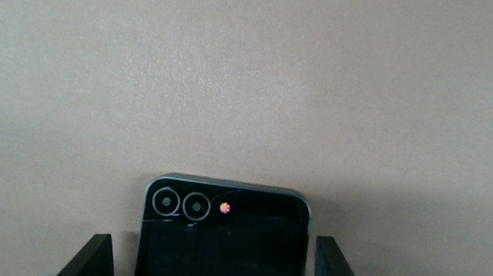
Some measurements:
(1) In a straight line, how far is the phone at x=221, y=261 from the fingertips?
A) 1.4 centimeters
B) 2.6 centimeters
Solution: A
